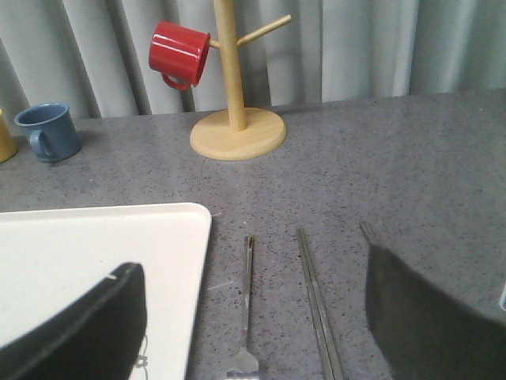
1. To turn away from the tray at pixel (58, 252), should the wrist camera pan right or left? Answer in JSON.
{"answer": "right"}
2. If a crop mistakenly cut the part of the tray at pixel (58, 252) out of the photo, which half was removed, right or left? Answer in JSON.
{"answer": "left"}
